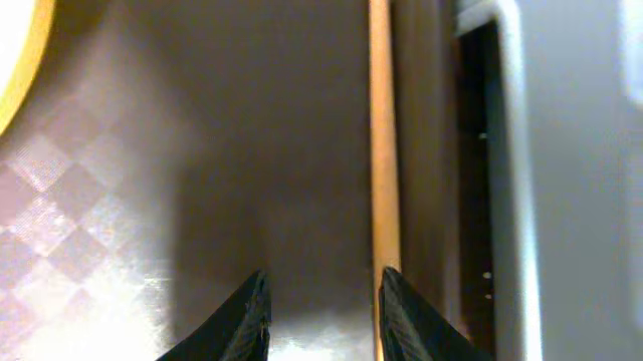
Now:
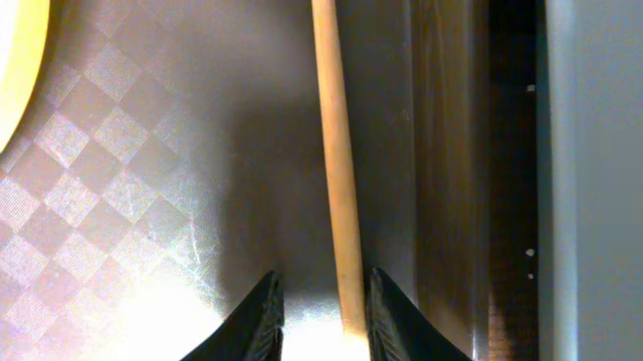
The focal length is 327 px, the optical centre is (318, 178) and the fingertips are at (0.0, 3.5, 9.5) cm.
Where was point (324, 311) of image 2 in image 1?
[307, 340]
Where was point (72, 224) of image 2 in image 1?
[41, 253]
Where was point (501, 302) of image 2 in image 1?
[465, 321]
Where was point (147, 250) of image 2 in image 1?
[125, 280]
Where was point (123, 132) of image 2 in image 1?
[111, 157]
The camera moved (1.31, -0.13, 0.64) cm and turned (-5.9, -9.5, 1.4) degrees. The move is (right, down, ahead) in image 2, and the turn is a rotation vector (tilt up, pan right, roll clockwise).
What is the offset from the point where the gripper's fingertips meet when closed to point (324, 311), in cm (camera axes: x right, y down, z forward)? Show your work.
Same point in image 1: (307, 340)
Lens distortion: small
Corrected for the turn = (307, 340) rotated by (5.9, 9.5, -1.4) degrees = (364, 301)
Shift in x = 364 − 324 = 40 px
Pixels from centre = 364 − 318 = 46 px
Depth = (focal length × move right − pixels from centre × move ahead) / shift = (327 × 1.31 − 46 × 0.64) / 40 = (428.37 − 29.44) / 40 = 398.93 / 40 = 10.0 cm
Right of the camera = (x − centre x) × depth / focal length = (324 − 318) × 10.0 / 327 = 0.2 cm
Down from the camera = (y − centre y) × depth / focal length = (311 − 178) × 10.0 / 327 = 4.1 cm
From the fingertips = (right, down, depth) − fingertips = (0.2, 4.1, 10.0) − (0.0, 3.5, 9.5) = (0.2, 0.6, 0.5) cm
Between the fingers? yes
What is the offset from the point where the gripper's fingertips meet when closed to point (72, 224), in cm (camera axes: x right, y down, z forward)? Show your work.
Same point in image 1: (41, 253)
Lens distortion: small
Corrected for the turn = (41, 253) rotated by (5.9, 9.5, -1.4) degrees = (128, 217)
Shift in x = 128 − 72 = 56 px
Pixels from centre = 128 − 318 = -190 px
Depth = (focal length × move right − pixels from centre × move ahead) / shift = (327 × 1.31 − (-190) × 0.64) / 56 = (428.37 − (-121.6)) / 56 = 549.97 / 56 = 9.8 cm
Right of the camera = (x − centre x) × depth / focal length = (72 − 318) × 9.8 / 327 = -7.4 cm
Down from the camera = (y − centre y) × depth / focal length = (224 − 178) × 9.8 / 327 = 1.4 cm
From the fingertips = (right, down, depth) − fingertips = (-7.4, 1.4, 9.8) − (0.0, 3.5, 9.5) = (-7.4, -2.1, 0.3) cm
Between the fingers? no
